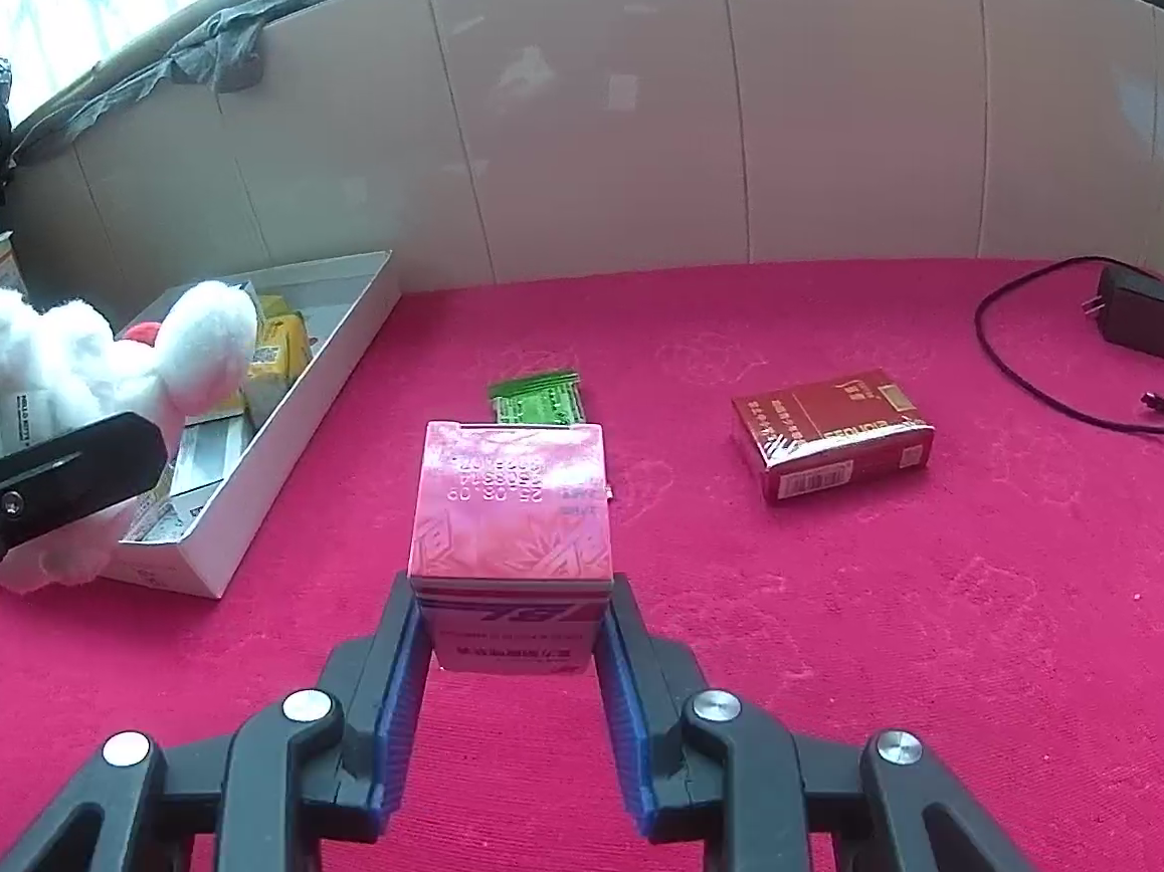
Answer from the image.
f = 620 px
Were the red pack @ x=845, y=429 and the green packet @ x=544, y=397 swapped, would the camera then see the green packet @ x=544, y=397 to the right or left of the red pack?
right

Reading this photo right to left, which comes first, the green packet @ x=544, y=397 or the red pack?
the red pack

